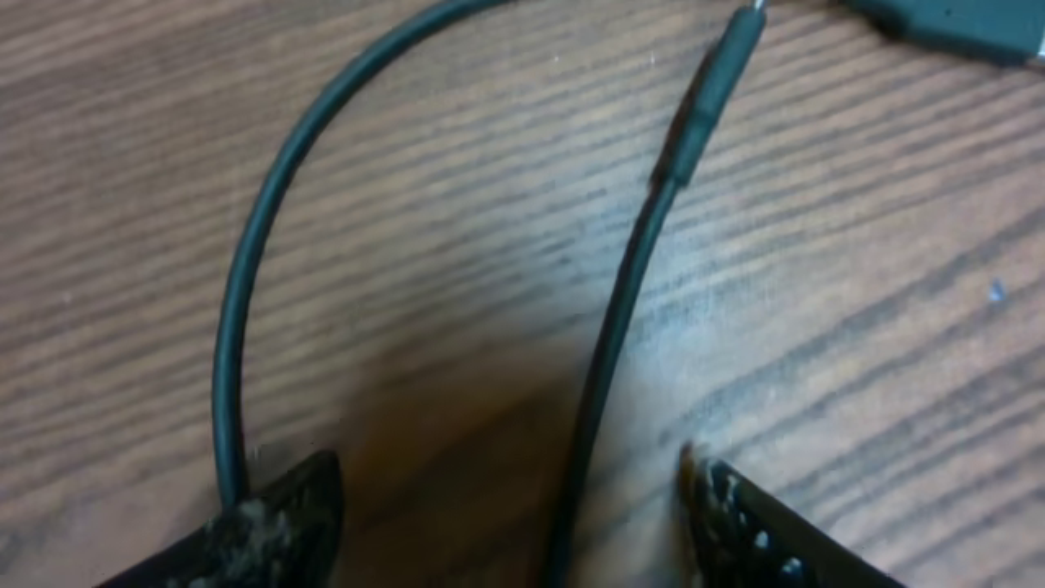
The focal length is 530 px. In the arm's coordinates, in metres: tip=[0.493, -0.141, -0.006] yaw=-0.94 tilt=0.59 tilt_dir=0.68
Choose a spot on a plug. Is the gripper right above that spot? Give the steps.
Plug: at (985, 30)
Where the gripper would land: (519, 478)
Error right in the picture ≈ 0.092 m
Error up in the picture ≈ 0.087 m
Picture right, in the arm's axes = (cos(yaw), sin(yaw)) = (cos(-0.94), sin(-0.94)) = (0.590, -0.808)
Picture up, in the arm's axes = (-sin(yaw), cos(yaw)) = (0.808, 0.590)
Move = error right · picture right + error up · picture up = 0.092 · (0.590, -0.808) + 0.087 · (0.808, 0.590) = (0.125, -0.023) m
Goal = tip + move = (0.493, -0.141) + (0.125, -0.023) = (0.618, -0.164) m
Distance to move = √(0.125² + (-0.023)²) = 0.127 m
Lined up (within 0.02 m)? 0.127 ≥ 0.02, so no
